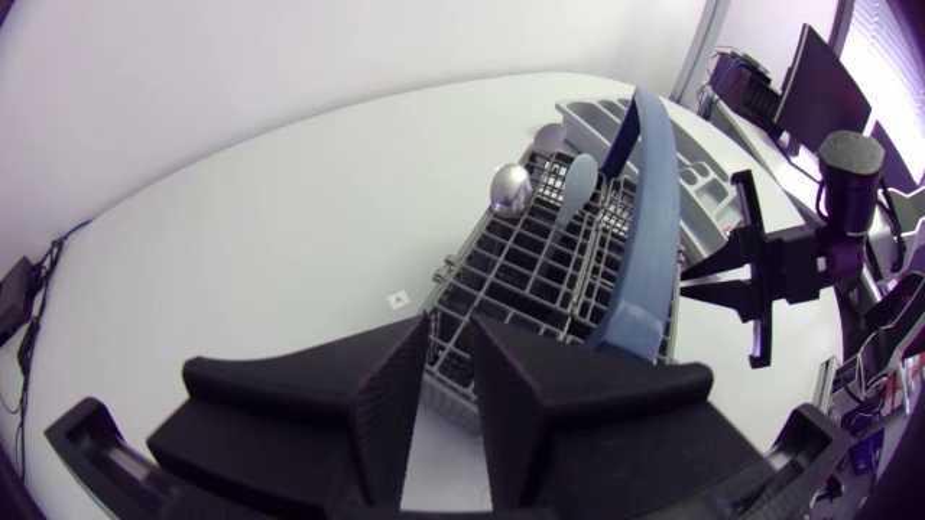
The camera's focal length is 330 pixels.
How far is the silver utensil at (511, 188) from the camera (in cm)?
22.0
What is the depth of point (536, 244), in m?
0.20
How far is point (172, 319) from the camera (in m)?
0.25
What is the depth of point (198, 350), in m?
0.24
